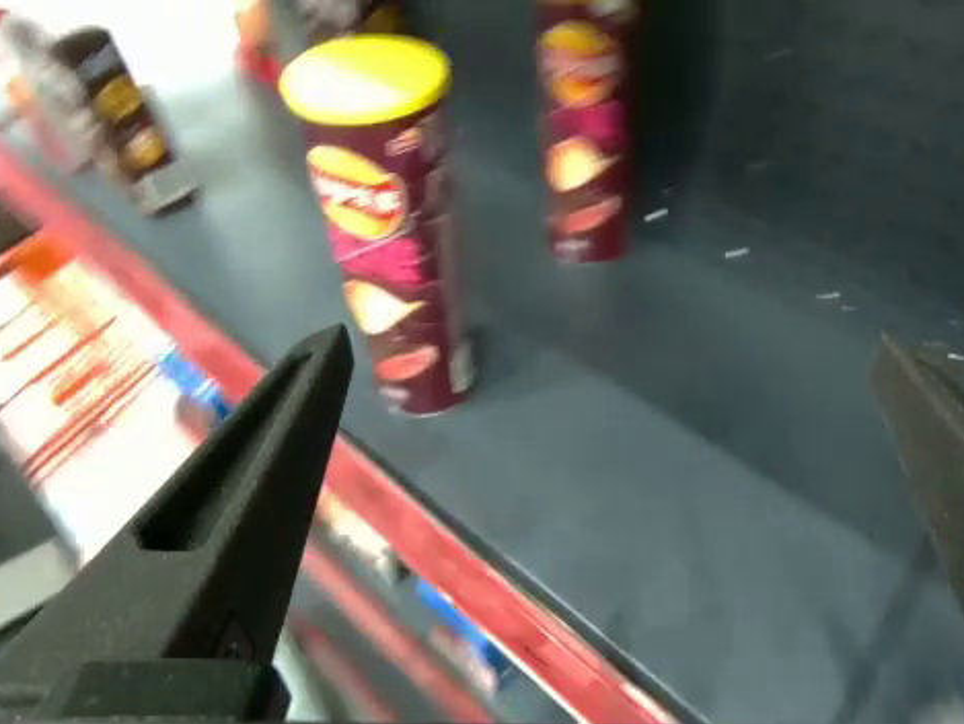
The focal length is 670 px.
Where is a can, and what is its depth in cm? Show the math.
Position in the image: (580, 192)
Edge pixels: (544, 129), (626, 132)
Apparent size = sqrt((626 - 544)**2 + (132 - 129)**2) = 82 px
Real size ~ 5.8 cm
Depth = focal length * real size / apparent size = 670 * 5.8 / 82 = 47.4 cm
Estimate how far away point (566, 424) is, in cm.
41.8
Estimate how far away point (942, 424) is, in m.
0.099
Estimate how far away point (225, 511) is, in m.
0.080
